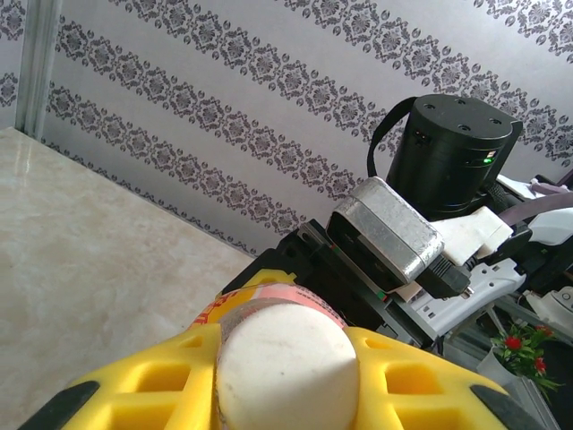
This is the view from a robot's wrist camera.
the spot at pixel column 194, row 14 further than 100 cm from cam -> no
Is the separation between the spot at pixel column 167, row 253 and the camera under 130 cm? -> yes
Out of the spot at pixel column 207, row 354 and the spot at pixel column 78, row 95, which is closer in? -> the spot at pixel column 207, row 354
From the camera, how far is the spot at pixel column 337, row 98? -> 64.6 cm
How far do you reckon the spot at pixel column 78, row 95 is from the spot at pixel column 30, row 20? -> 14.4 cm
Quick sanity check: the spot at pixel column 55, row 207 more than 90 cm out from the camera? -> no
